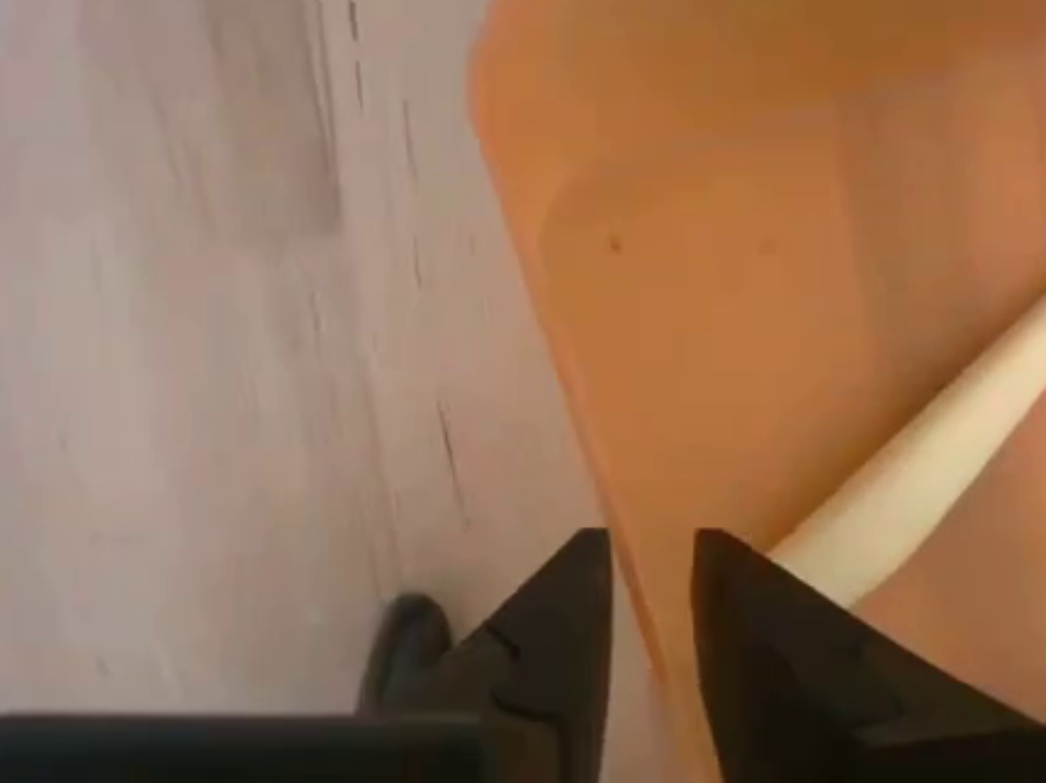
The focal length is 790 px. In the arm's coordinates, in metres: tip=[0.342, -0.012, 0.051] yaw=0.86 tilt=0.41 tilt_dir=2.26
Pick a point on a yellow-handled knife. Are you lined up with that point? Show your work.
Yellow-handled knife: pixel (962, 434)
Spot straight below the gripper: (616, 524)
Offset right in the image ≈ 0.074 m
Offset up in the image ≈ 0.020 m
Image right, in the arm's axes = (cos(yaw), sin(yaw)) = (cos(0.86), sin(0.86)) = (0.652, 0.758)
Image up, in the arm's axes = (-sin(yaw), cos(yaw)) = (-0.758, 0.652)
Move = offset right · image right + offset up · image up = 0.074 · (0.652, 0.758) + 0.020 · (-0.758, 0.652) = (0.033, 0.069) m
New position = tip + move = (0.342, -0.012) + (0.033, 0.069) = (0.375, 0.057) m
Distance to move = √(0.033² + 0.069²) = 0.076 m
Lined up (within 0.02 m)? 0.076 ≥ 0.02, so no
